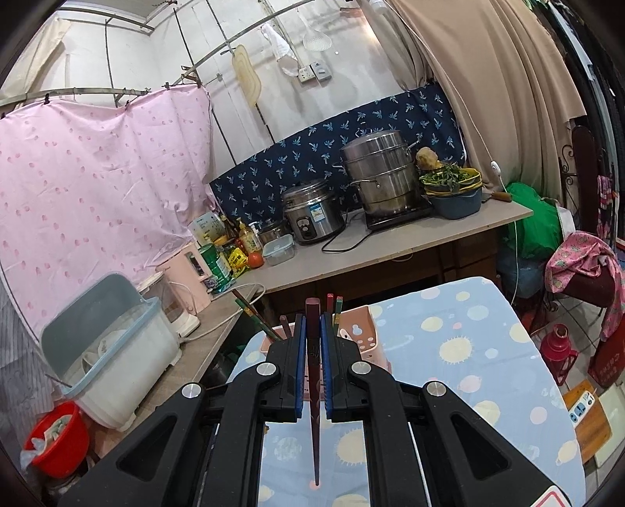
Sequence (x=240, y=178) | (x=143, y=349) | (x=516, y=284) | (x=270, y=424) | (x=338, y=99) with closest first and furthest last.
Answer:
(x=270, y=424) → (x=143, y=349) → (x=516, y=284) → (x=338, y=99) → (x=240, y=178)

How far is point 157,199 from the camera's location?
97.1 cm

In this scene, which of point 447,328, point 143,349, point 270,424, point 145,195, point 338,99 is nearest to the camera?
point 270,424

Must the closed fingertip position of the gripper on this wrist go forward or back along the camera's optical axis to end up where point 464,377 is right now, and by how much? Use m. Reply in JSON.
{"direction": "forward", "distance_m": 0.177}

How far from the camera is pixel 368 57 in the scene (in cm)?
97.8

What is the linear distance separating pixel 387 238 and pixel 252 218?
0.895 meters

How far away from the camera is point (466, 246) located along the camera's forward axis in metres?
0.791

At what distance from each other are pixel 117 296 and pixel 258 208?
982 mm

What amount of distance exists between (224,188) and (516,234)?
5.080 feet

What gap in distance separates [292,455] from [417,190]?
3.159ft

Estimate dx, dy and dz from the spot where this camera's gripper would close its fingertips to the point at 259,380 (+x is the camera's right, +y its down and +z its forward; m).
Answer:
(-0.018, 0.001, -0.061)

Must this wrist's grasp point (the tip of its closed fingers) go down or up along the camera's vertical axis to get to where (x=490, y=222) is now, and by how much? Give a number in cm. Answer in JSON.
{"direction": "up", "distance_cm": 16.9}

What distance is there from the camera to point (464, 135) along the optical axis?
34.85 inches

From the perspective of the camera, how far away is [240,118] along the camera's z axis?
4.084ft

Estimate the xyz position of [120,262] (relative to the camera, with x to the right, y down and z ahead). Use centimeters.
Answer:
(-73.6, 0.2, 70.2)

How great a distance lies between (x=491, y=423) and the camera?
211mm

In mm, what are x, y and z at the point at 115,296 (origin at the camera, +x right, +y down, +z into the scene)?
(-630, 108, 571)

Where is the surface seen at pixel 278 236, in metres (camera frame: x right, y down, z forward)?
(-0.189, -0.136, 1.268)

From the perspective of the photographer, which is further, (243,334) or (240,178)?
(240,178)

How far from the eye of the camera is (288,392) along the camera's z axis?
0.068 meters

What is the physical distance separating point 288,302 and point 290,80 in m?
1.224

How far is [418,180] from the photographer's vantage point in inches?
34.80

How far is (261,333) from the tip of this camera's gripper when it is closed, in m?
0.629

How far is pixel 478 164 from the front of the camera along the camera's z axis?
91.4 centimetres

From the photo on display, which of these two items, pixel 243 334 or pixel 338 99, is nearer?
pixel 243 334

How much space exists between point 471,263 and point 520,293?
0.364m
